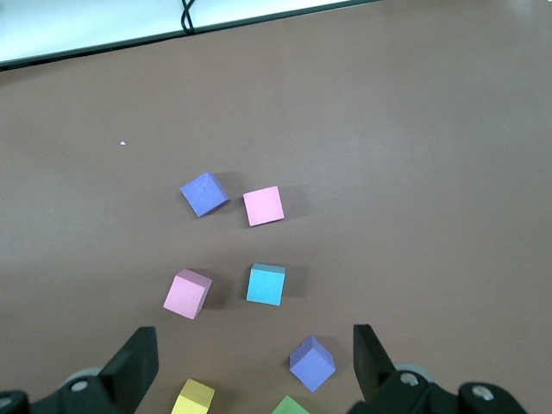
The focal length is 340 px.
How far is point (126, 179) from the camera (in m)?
0.66
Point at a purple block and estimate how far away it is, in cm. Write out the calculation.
Location: (311, 361)
Edges: (297, 349), (327, 378)
Span in pixels = sqrt((327 - 297)**2 + (378 - 349)**2) = 42 px
Real span ~ 7.5 cm
Depth = focal length * real span / span in pixels = 340 * 7.5 / 42 = 60.7 cm
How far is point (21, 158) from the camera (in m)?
0.66
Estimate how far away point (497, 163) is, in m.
0.64
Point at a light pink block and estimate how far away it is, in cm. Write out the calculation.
Location: (191, 286)
Edges: (179, 314), (196, 272)
Span in pixels = sqrt((196 - 179)**2 + (314 - 272)**2) = 45 px
Real span ~ 8.0 cm
Depth = focal length * real span / span in pixels = 340 * 8.0 / 45 = 60.4 cm
